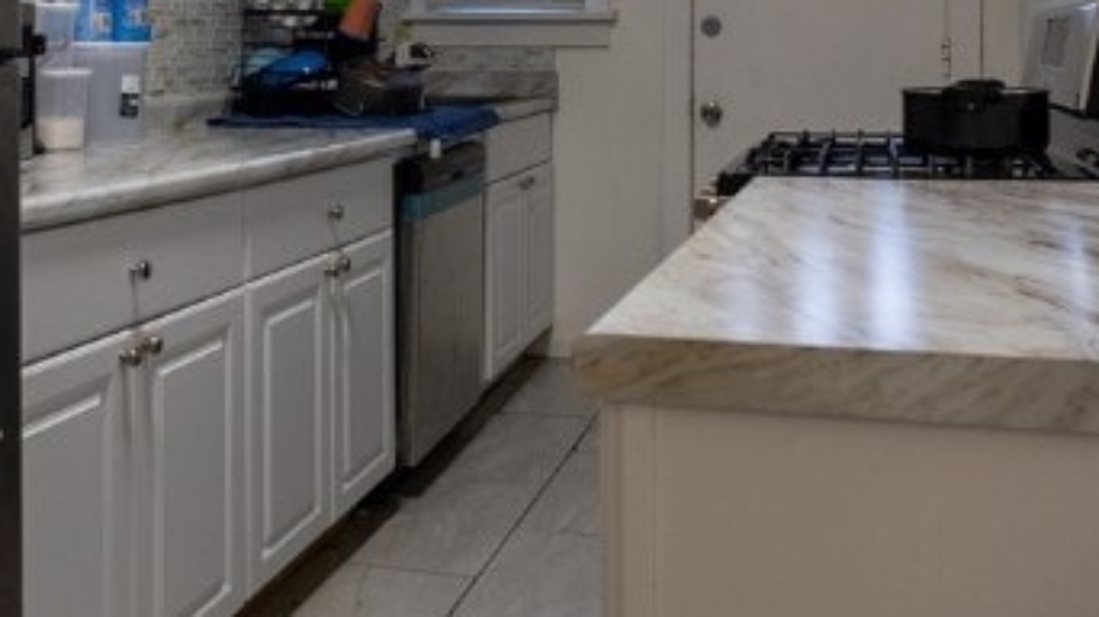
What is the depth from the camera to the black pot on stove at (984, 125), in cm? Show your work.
Edges: (902, 120), (1049, 120)
Real size across the line of sight ≈ 22.9 cm
Size in the image = 1049 − 902 = 147 px
Focal length ≈ 1280 px
Distance from the camera = focal length × real size ÷ size in the image = 1280 × 22.9 ÷ 147 = 199.4 cm
